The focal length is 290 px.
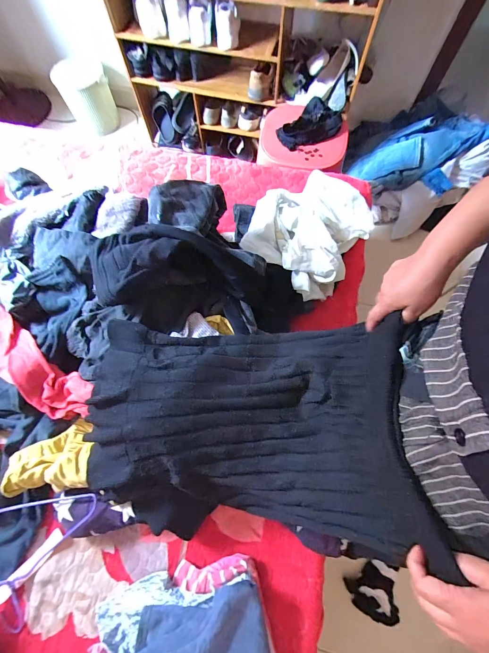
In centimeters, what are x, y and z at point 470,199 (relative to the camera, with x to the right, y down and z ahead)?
(24.9, -14.0, 31.8)

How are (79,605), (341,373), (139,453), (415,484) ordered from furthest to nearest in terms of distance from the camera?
(79,605) → (139,453) → (341,373) → (415,484)

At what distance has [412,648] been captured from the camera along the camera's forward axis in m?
0.870

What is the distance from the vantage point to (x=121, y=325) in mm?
586

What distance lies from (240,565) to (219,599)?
65 mm

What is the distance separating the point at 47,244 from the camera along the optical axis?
2.411 feet

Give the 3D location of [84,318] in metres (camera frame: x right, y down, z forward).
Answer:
(-0.349, -0.017, 0.628)

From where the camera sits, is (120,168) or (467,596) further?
(120,168)

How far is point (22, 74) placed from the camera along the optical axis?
4.868 ft

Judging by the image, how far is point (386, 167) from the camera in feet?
4.407

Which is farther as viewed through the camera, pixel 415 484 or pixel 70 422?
pixel 70 422

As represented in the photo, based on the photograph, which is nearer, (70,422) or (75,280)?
(70,422)

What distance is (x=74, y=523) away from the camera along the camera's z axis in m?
0.562

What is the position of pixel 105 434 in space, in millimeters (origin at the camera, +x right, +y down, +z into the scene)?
(-247, 193, 514)

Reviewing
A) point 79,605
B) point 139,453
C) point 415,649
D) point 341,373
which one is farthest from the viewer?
point 415,649

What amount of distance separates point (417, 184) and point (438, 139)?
20.2cm

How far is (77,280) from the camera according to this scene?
717 millimetres

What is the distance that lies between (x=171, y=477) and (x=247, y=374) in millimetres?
216

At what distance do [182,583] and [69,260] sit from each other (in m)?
0.743

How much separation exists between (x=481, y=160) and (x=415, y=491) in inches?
62.10

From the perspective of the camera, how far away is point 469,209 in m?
0.317

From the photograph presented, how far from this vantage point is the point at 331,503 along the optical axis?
41.6 centimetres

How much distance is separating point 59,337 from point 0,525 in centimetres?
41.0
